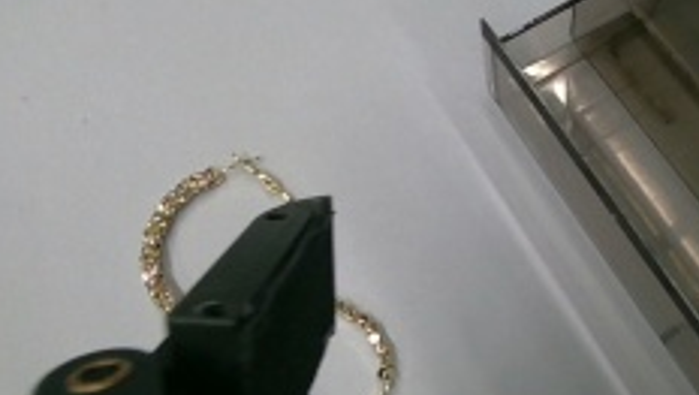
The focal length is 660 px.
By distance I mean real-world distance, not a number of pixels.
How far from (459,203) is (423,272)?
0.020m

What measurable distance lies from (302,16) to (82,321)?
10.2cm

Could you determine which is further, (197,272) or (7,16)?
(7,16)

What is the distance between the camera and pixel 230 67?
198 millimetres

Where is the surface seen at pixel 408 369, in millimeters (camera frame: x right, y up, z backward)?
(14, -40, -153)

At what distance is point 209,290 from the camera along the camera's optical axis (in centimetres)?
7.9

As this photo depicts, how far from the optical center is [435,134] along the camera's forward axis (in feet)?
0.568

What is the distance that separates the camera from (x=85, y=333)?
179 millimetres

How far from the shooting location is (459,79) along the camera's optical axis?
6.97 inches

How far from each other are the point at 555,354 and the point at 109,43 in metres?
0.159

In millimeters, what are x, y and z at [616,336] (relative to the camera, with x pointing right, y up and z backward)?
(61, -32, -143)

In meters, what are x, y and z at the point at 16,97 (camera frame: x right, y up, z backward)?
(-0.097, 0.030, -0.213)

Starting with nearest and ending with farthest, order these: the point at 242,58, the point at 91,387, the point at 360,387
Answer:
the point at 91,387 → the point at 360,387 → the point at 242,58

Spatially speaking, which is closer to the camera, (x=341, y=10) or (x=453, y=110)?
(x=453, y=110)

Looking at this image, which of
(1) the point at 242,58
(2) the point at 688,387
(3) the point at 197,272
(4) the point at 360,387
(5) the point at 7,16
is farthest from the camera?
(5) the point at 7,16

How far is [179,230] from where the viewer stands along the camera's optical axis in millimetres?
183

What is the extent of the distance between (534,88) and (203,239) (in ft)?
0.308

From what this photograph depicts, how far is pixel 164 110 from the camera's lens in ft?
0.650

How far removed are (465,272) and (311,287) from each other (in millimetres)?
73

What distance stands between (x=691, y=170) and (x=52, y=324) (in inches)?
6.56

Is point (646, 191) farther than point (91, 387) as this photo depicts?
Yes

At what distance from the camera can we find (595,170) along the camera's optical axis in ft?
0.514

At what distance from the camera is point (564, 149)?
0.494 feet
